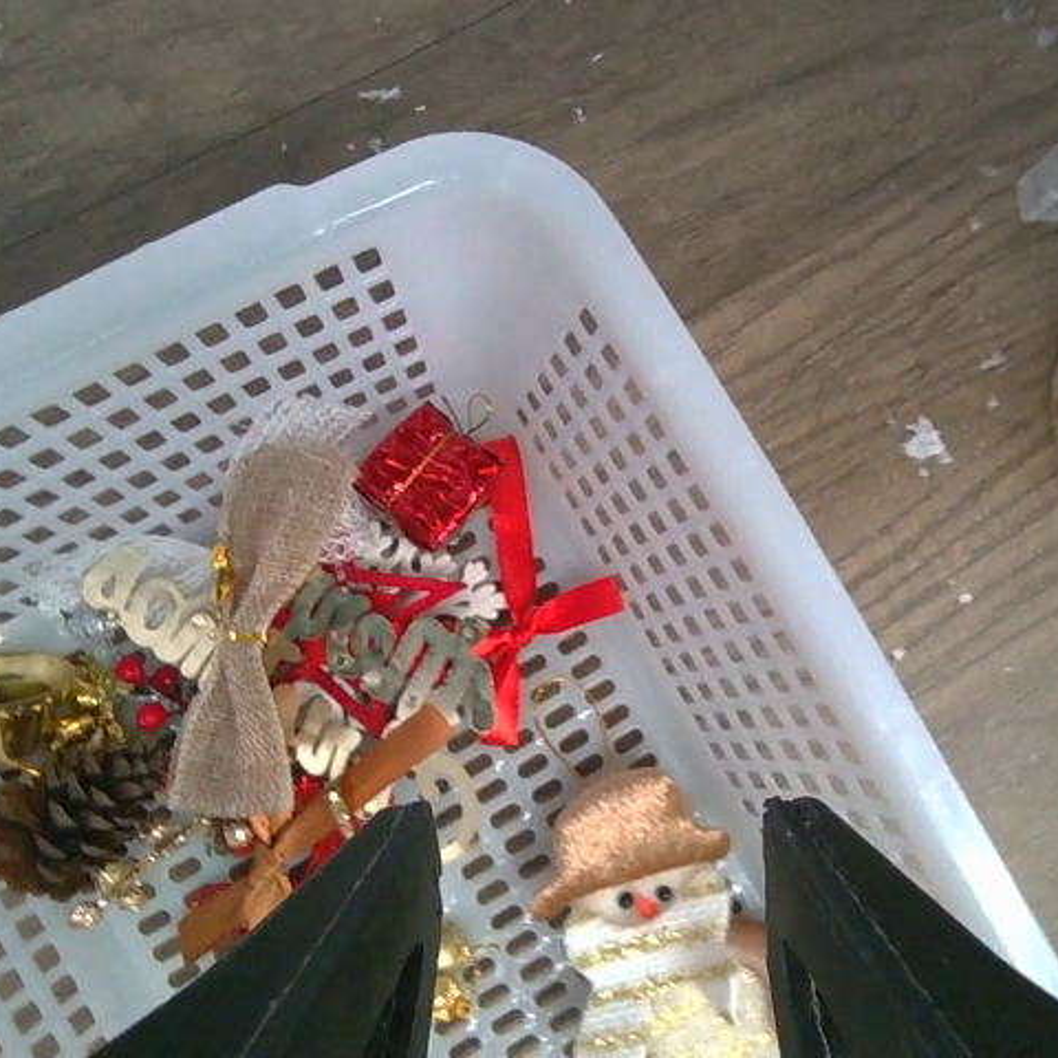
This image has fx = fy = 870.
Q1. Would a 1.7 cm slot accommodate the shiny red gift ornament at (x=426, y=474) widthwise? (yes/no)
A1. No.

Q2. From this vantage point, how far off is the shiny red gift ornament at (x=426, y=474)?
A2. 25.4 cm.

